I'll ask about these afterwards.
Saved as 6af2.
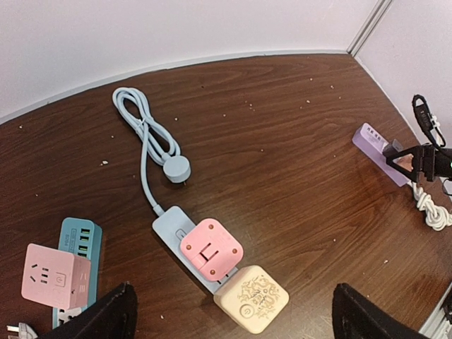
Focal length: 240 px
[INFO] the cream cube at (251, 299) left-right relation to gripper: Right
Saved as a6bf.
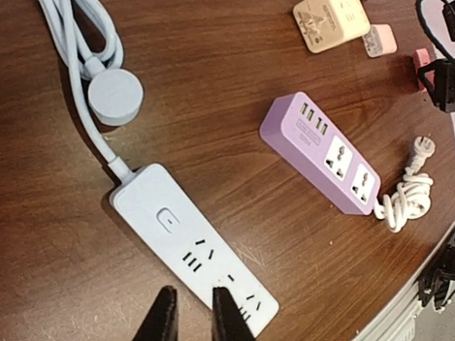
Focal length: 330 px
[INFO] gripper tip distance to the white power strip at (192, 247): 0.135 meters
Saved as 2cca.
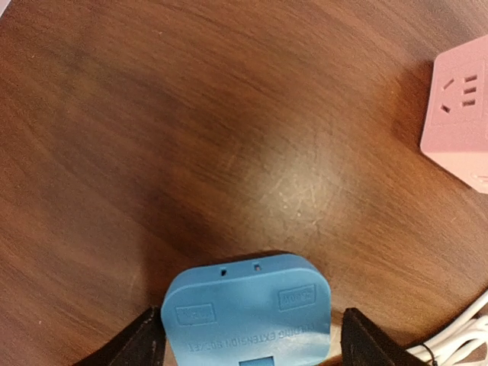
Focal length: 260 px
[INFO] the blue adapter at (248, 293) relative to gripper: Left 0.002 meters, up 0.018 meters, back 0.000 meters
